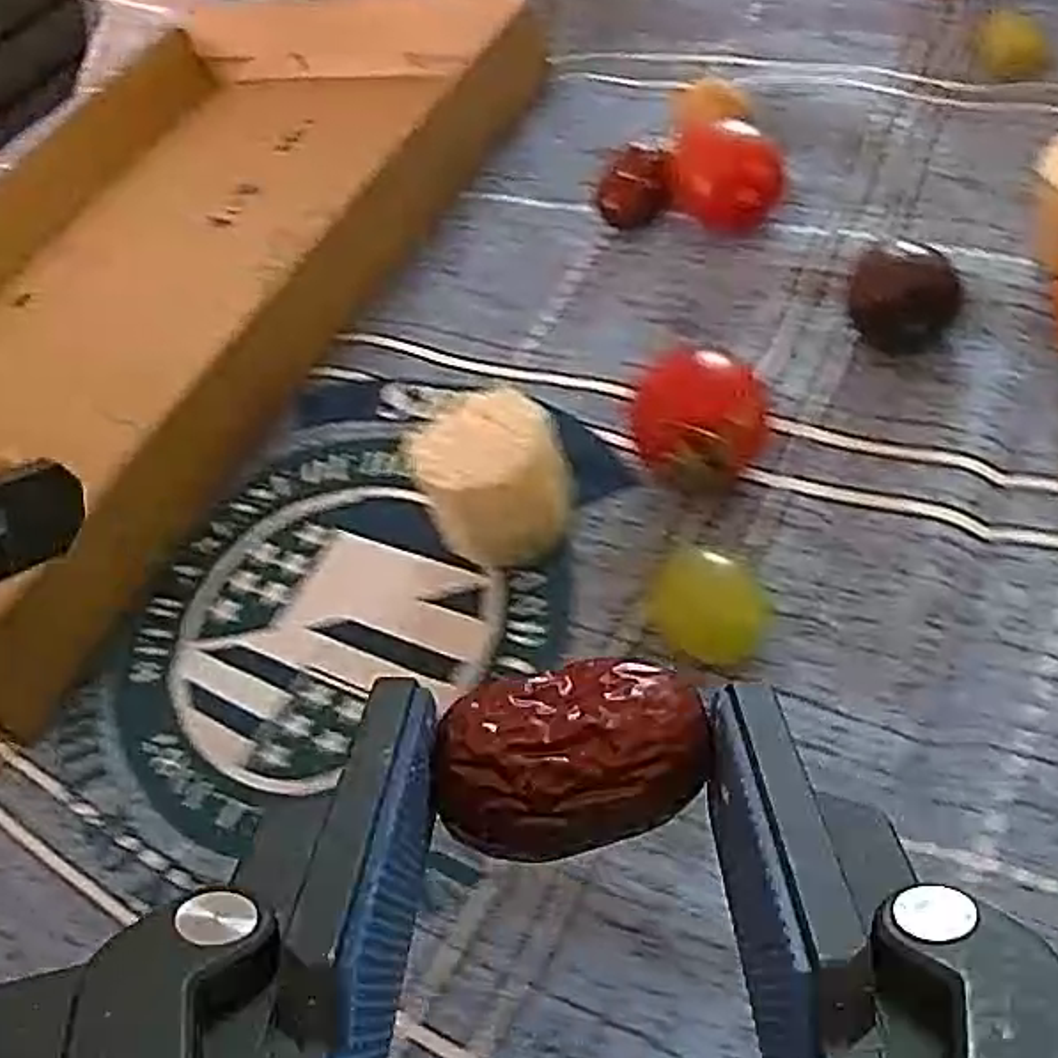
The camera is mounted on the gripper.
**Question:** A laser rangefinder at the camera fires one pulse that strikes both the wrinkled red jujube and the green grape at (709, 603). Does the reflection off the wrinkled red jujube come back earlier?
**Answer:** Yes

**Question:** Applying a synthetic depth-of-field filter focused right near the lens, which would lose less detail, the wrinkled red jujube or the red tomato at (700, 417)?
**Answer:** The wrinkled red jujube

**Question:** Once the picture is rotated 180 degrees, which would have the larger top-origin y pixel value, the dark plum or the green grape at (709, 603)?
**Answer:** The dark plum

**Question:** If a robot sorting these two by position mixed up its rule and ordered them left-to-right instead of right-to-left, which comes first, the dark plum or the green grape at (709, 603)?
**Answer:** The green grape

**Question:** Measuring horizontal pixel position from the image's left edge, is the dark plum nearer to that edge than the green grape at (709, 603)?
**Answer:** No

